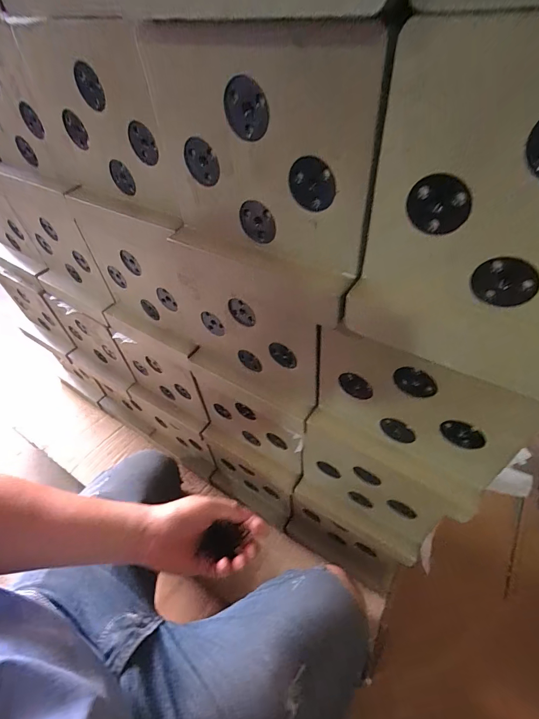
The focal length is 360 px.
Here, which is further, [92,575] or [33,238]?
[33,238]

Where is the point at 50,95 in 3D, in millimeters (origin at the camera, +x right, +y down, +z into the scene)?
(-208, -251, 341)

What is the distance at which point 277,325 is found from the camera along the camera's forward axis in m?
0.358

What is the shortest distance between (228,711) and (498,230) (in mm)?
509

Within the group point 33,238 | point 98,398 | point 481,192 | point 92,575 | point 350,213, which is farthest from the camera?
point 98,398

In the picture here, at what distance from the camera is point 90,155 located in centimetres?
37.3

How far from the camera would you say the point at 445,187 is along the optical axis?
0.206 metres

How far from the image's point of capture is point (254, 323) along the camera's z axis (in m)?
0.381

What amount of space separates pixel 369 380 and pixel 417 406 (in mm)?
48

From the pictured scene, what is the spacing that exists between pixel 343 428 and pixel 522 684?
2.087ft

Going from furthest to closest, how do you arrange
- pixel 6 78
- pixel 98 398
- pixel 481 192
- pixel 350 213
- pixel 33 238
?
pixel 98 398 → pixel 33 238 → pixel 6 78 → pixel 350 213 → pixel 481 192

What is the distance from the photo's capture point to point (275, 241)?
294mm

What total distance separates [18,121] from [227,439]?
1.635 ft

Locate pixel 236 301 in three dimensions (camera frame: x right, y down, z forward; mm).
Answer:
(-33, -60, 368)

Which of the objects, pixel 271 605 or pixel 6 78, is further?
pixel 271 605

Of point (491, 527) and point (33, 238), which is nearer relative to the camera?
point (33, 238)

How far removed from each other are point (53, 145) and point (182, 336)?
0.259 m

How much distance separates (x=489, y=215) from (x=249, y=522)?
1.341 ft

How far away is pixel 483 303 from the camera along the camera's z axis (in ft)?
0.766

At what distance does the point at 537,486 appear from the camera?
795mm

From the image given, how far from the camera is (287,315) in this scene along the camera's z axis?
0.335 metres

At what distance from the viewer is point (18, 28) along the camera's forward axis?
0.300 meters

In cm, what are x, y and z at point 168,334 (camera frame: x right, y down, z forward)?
(-14.5, -3.6, 51.8)
